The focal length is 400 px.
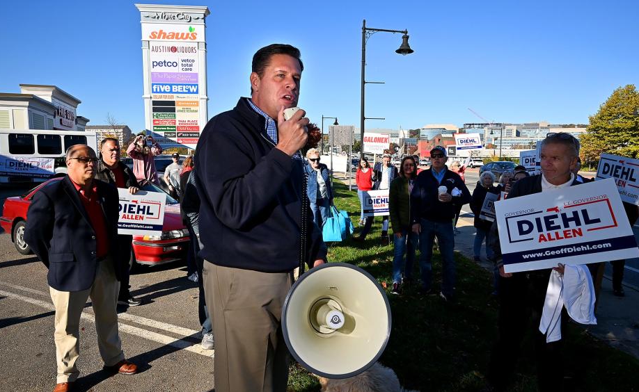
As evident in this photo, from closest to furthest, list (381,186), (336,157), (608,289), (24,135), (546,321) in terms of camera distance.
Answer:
(546,321) < (608,289) < (381,186) < (24,135) < (336,157)

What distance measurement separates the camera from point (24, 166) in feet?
72.3

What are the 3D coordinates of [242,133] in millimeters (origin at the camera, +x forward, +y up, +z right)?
(1592, 251, -307)

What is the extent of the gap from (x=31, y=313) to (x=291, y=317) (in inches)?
202

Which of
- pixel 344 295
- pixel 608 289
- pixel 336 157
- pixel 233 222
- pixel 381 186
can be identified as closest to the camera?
pixel 233 222

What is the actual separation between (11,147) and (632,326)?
89.2 ft

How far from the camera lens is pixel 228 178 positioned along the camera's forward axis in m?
1.47

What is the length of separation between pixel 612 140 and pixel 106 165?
46140 mm

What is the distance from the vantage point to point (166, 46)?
24.2 meters

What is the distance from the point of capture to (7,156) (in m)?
21.7

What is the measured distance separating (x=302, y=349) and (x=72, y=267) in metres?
2.57

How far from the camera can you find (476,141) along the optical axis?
54.0 ft

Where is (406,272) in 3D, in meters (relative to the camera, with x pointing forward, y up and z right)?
(6.34, -1.23, 1.39)

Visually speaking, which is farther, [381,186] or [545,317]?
[381,186]

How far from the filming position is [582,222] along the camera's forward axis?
2.62 meters

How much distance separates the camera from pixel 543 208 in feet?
9.11

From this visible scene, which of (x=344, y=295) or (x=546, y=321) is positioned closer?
(x=344, y=295)

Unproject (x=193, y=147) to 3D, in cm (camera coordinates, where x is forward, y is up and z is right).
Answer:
(2642, 325, -838)

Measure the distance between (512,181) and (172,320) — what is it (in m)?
5.83

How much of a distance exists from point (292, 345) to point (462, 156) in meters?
17.8

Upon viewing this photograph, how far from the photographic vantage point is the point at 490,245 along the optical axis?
340 cm

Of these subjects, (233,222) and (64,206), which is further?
(64,206)

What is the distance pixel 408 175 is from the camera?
6.75 m
